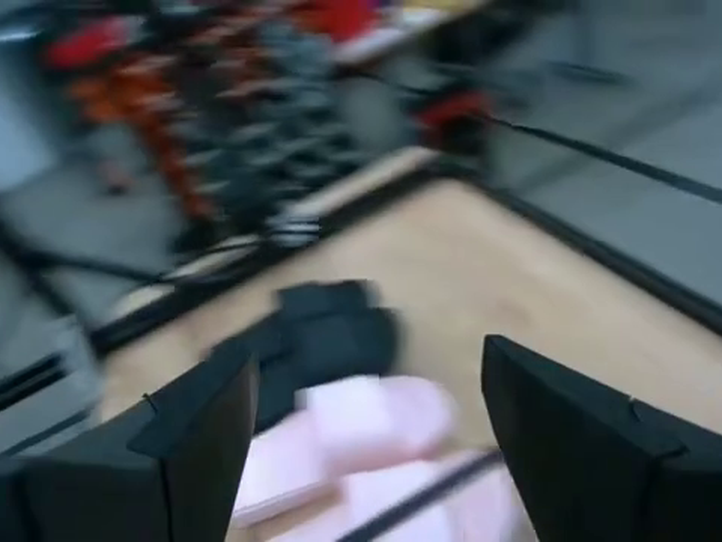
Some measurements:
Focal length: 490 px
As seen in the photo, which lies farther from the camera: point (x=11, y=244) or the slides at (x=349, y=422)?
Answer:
Point (x=11, y=244).
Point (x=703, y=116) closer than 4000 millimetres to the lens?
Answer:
Yes.
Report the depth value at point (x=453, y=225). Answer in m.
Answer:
About 0.774 metres.
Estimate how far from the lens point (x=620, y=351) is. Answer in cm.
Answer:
About 50.8 centimetres.
